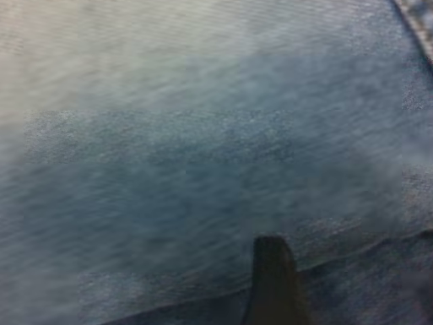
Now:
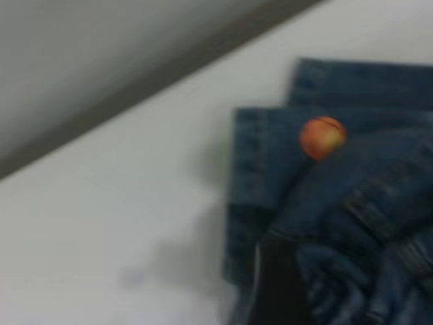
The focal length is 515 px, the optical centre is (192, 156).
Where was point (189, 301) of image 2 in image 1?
out of view
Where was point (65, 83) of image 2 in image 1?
out of view
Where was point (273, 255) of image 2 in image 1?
on the gripper
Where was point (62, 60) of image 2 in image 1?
out of view
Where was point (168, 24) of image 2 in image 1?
out of view
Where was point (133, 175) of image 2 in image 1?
out of view
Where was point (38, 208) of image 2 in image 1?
out of view
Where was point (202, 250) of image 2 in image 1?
out of view
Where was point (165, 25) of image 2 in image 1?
out of view
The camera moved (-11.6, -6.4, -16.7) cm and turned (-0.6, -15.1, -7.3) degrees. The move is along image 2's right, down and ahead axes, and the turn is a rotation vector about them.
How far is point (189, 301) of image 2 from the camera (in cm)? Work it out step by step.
Same point in image 1: out of view, so can't triangulate
Depth ≈ 32.4 cm
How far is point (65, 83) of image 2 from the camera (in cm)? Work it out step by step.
Same point in image 1: out of view, so can't triangulate
Depth ≈ 43.9 cm
